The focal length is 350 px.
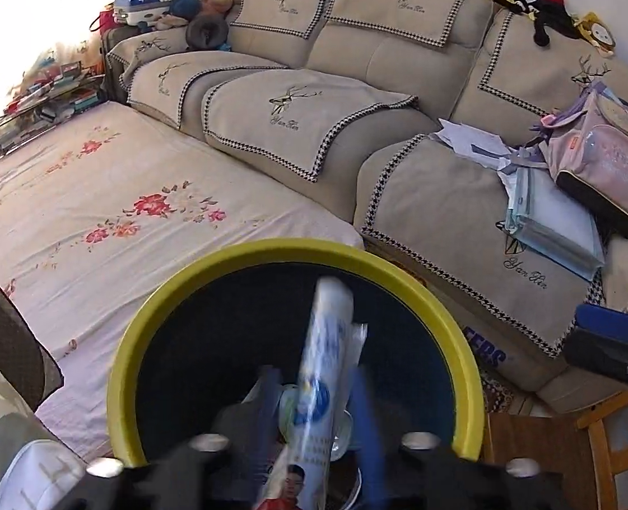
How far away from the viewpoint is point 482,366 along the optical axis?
0.925 metres

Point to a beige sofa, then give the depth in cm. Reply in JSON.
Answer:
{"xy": [340, 110], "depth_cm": 98.5}

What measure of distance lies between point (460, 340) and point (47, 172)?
1.740 metres

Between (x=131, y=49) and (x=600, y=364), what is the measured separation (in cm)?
216.5

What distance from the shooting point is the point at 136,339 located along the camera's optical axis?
0.648ft

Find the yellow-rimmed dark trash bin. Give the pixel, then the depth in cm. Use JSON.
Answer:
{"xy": [156, 340], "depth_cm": 21.3}

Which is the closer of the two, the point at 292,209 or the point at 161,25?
the point at 292,209

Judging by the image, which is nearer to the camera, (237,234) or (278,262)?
(278,262)

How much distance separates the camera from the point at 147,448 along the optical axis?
0.163m

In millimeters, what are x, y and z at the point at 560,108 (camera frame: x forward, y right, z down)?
(899, 851, -542)

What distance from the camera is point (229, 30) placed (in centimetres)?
172.1

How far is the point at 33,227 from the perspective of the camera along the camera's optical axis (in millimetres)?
961

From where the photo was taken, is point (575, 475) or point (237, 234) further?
point (237, 234)

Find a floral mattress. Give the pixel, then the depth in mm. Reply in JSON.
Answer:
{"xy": [99, 216], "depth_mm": 1013}

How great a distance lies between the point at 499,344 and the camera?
0.836 m

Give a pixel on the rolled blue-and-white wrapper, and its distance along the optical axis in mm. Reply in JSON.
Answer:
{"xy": [312, 418], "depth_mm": 103}

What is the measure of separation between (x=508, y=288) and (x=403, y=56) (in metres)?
1.021

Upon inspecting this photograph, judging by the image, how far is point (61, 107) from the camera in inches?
64.82

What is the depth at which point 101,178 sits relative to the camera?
1182 mm

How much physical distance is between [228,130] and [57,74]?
1.744 m

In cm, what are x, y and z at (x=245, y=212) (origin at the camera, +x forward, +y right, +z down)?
(106.4, -21.4, -13.6)
